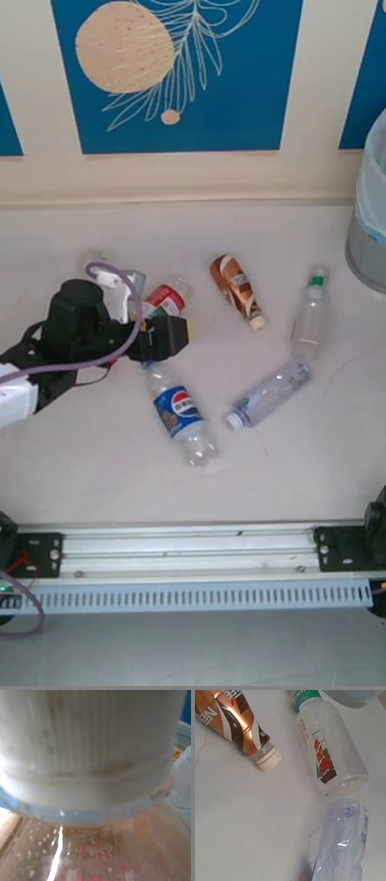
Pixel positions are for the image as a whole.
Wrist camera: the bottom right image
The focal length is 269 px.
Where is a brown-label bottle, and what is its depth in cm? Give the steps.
Pixel: (219, 695)
Edges: (204, 724), (241, 692)
Span in the image = sqrt((241 - 204)**2 + (724 - 692)**2) = 49 px
Physical span ~ 5.6 cm
Distance = focal length * physical span / span in the image = 269 * 5.6 / 49 = 30.7 cm
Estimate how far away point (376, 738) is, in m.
0.57
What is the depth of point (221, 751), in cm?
32.5
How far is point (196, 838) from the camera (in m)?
0.26
